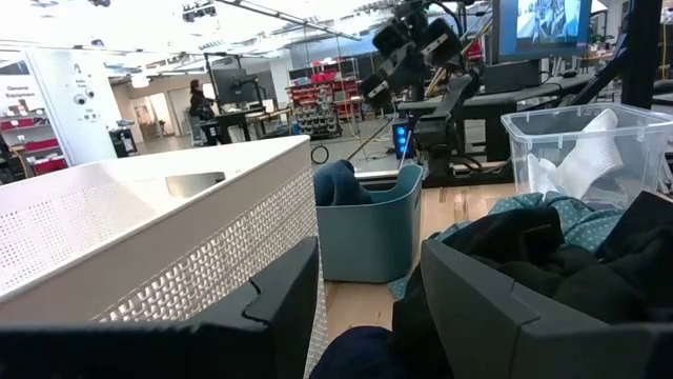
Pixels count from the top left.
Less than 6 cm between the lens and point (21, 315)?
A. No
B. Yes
A. No
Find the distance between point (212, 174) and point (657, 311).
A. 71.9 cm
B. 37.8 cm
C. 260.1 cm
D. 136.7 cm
B. 37.8 cm
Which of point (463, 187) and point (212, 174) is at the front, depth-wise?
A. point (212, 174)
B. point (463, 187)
A. point (212, 174)
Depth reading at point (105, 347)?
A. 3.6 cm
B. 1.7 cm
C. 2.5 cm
A. 3.6 cm
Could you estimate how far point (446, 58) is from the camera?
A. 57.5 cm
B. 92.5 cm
A. 57.5 cm
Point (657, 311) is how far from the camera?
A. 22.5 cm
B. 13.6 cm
A. 22.5 cm
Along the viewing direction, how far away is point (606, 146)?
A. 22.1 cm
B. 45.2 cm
B. 45.2 cm
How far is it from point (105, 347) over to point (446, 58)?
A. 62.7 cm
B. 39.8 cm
A. 62.7 cm
